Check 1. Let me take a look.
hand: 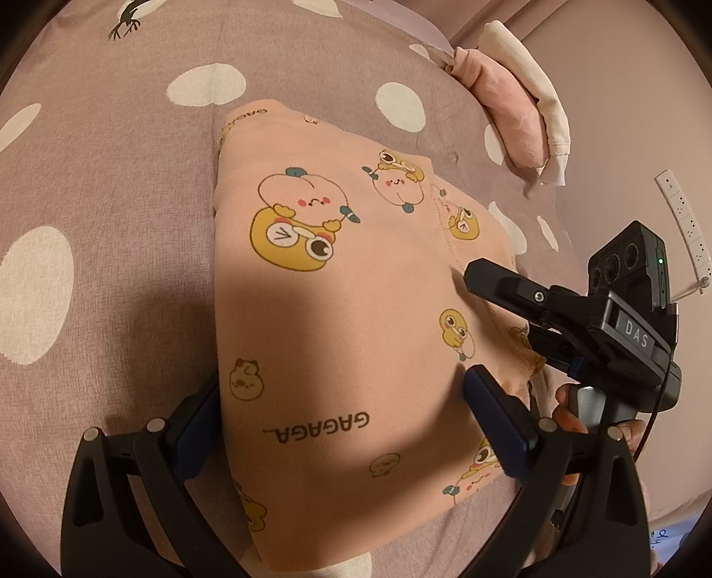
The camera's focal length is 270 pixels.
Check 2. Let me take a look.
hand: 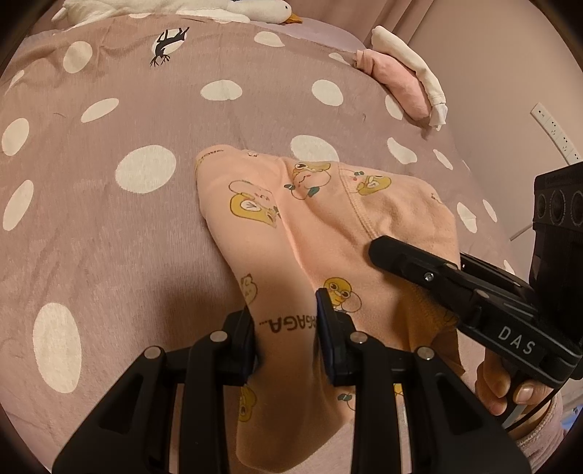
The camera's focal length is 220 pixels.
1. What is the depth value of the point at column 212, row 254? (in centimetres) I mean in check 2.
16.1 centimeters
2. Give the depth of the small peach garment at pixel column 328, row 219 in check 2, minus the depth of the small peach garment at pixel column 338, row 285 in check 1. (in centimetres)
5.0 centimeters
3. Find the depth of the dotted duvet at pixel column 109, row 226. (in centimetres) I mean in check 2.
14.0 centimeters
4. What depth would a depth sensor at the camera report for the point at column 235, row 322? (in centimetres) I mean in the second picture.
8.6 centimeters
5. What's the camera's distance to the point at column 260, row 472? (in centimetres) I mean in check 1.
7.3 centimeters
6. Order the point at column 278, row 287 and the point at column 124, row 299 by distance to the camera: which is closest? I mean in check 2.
the point at column 278, row 287
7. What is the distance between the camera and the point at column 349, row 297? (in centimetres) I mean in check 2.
12.7 centimeters
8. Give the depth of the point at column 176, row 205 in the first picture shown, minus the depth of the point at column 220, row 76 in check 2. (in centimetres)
-17.8 centimeters
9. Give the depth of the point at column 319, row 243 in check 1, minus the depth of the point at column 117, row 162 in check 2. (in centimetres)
-7.1 centimeters
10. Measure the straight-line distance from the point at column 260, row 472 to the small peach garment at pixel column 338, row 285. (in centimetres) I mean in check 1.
7.4 centimeters
